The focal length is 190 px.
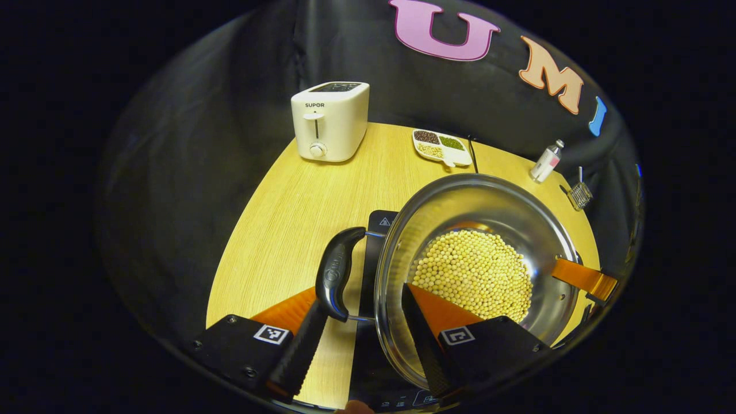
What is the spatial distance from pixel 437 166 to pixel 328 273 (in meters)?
0.39

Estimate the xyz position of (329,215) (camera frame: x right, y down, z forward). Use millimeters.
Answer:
(-61, 12, 293)

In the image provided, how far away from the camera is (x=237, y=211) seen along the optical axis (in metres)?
0.34

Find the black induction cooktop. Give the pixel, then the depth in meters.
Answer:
(376, 226), 0.235 meters

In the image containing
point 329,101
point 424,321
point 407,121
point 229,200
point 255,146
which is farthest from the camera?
point 407,121

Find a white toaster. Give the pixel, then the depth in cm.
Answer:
[330,121], 29.1 cm

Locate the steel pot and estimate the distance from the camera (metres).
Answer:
(477, 253), 0.195 metres

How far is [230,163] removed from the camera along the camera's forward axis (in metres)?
0.30

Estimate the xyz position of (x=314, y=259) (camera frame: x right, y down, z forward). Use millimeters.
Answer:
(-74, 80, 240)

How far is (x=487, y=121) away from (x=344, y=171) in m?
0.55

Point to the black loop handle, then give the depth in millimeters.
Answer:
(336,272), 121 millimeters

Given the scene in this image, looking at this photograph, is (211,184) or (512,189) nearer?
(512,189)

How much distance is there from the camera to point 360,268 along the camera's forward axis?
0.22m

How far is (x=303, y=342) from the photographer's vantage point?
0.07 meters

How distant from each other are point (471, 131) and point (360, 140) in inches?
17.16

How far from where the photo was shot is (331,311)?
0.11m

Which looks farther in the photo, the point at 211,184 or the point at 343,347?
the point at 211,184

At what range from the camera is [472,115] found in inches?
18.86

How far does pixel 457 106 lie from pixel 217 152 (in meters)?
0.68

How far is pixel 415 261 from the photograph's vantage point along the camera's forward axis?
0.617ft

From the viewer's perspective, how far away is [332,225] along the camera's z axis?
281mm

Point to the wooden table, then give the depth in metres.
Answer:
[287,224], 0.275 metres
